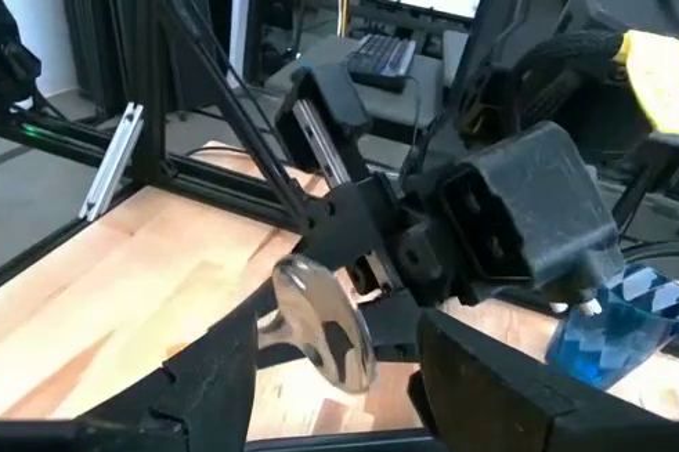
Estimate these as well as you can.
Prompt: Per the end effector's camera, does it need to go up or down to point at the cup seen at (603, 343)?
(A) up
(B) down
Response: (B) down

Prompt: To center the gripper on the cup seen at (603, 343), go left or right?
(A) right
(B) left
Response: (A) right

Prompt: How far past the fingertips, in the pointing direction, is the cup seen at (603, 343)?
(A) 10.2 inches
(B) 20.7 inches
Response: (A) 10.2 inches

